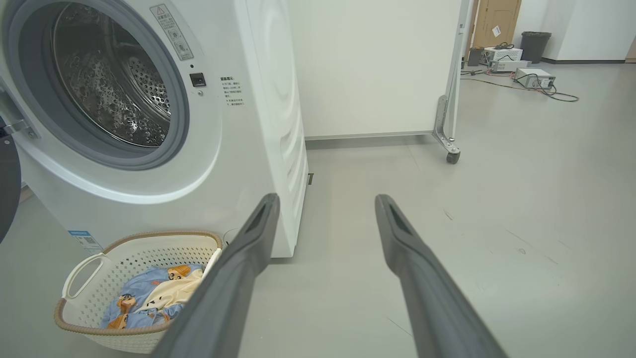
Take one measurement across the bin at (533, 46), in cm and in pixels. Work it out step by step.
Physical size ≈ 21.8 cm
Endpoints: (520, 45), (544, 48)
Size in pixels = √((544 − 520)² + (48 − 45)²) = 24 px
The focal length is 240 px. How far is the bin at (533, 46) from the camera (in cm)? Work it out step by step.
Depth = focal length × physical size ÷ size in pixels = 240 × 21.8 ÷ 24 = 218.0 cm
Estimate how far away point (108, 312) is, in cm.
46.3
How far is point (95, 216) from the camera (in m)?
0.525
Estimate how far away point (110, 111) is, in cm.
61.6
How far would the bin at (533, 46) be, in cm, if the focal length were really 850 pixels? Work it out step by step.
Depth = focal length × physical size ÷ size in pixels = 850 × 21.8 ÷ 24 = 772.1 cm
